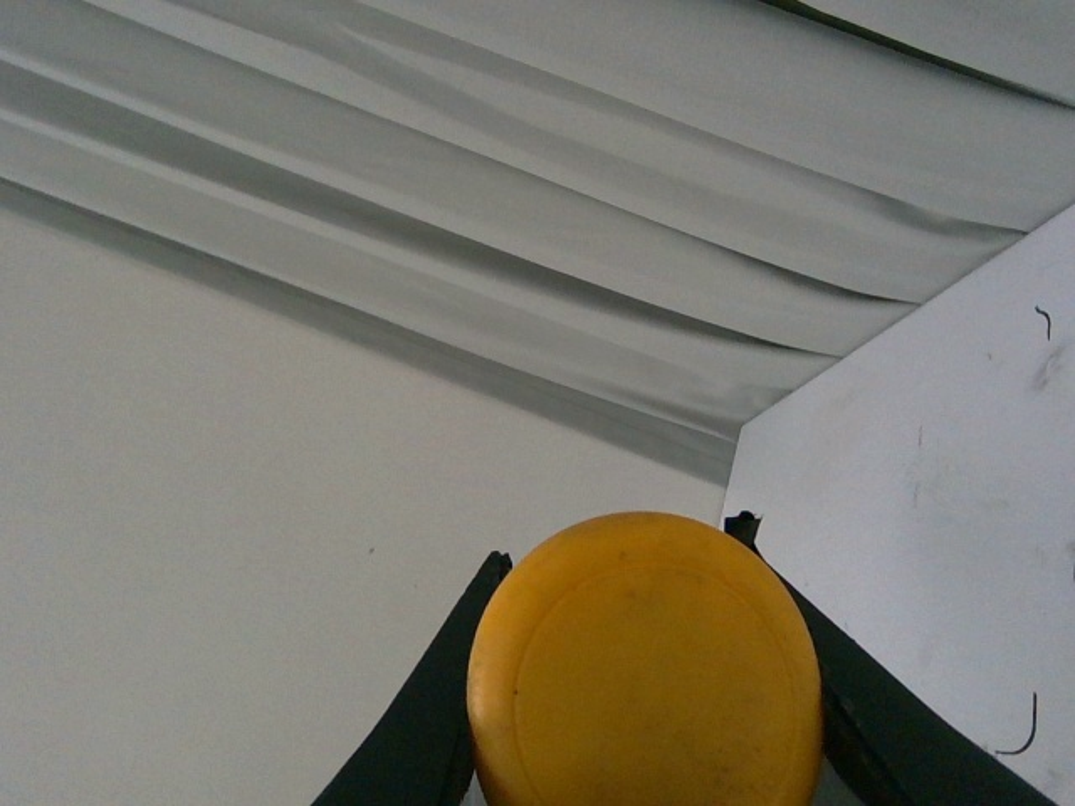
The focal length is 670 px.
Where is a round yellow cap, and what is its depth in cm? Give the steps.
Position in the image: (645, 664)
Endpoints: (469, 659), (815, 659)
Span in the image = 815 - 469 = 346 px
Physical span ≈ 3.7 cm
Distance from the camera = focal length × physical span / span in the image = 670 × 3.7 / 346 = 7.2 cm
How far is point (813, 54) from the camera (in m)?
0.396
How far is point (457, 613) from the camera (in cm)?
8.2
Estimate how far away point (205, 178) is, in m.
0.696
